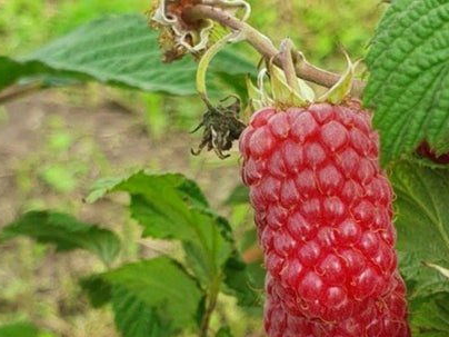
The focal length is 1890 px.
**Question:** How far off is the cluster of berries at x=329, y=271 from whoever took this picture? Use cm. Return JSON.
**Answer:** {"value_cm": 25.5}

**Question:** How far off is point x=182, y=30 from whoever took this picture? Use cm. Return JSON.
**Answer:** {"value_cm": 27.7}

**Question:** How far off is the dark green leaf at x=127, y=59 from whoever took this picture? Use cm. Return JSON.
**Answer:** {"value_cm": 39.7}

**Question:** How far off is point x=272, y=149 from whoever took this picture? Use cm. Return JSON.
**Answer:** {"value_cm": 25.5}

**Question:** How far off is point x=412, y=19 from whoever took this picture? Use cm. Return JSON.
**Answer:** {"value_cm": 24.9}

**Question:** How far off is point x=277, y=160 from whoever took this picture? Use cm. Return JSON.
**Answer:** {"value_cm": 25.4}

